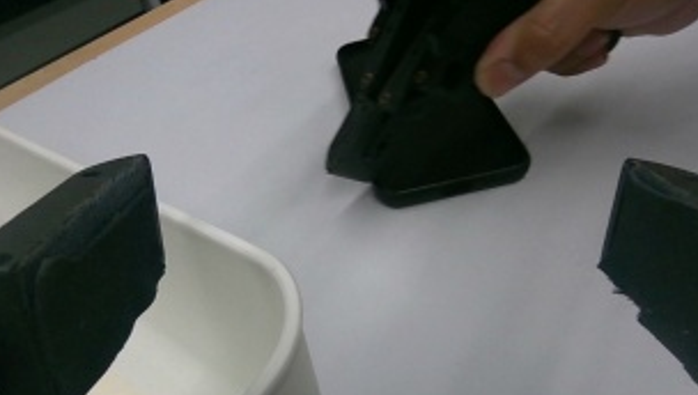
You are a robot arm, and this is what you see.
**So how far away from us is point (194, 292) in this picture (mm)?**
~150 mm

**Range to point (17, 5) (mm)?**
~1719 mm

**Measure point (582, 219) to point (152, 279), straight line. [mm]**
~193 mm

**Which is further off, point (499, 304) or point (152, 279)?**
point (499, 304)

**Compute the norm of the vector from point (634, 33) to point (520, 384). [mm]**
~166 mm

